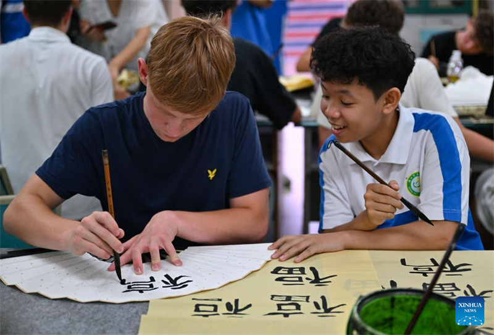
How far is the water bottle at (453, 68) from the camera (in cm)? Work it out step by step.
Endpoints: (460, 51), (449, 82)
Actual size ≈ 18.3 cm
Apparent size = √((460 - 449)² + (82 - 51)²) = 33 px
Focal length ≈ 560 px
Depth = focal length × actual size / apparent size = 560 × 18.3 / 33 = 310.5 cm
